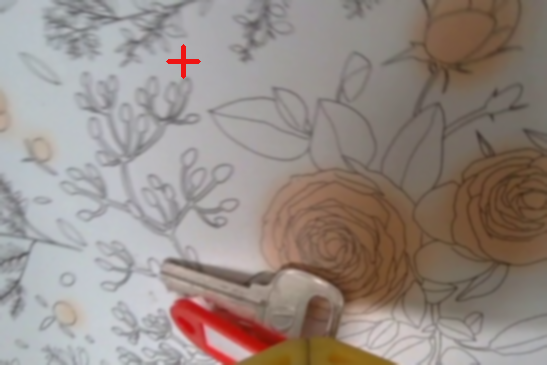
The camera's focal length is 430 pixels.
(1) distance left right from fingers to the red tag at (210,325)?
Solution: 1.0 inches to the left
